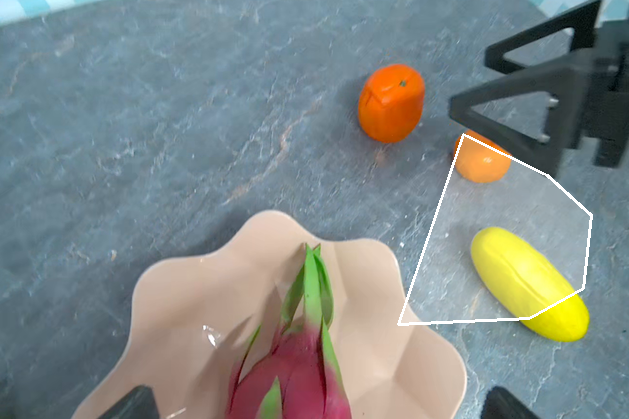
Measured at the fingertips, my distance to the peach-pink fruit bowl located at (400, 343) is 18.6 cm.
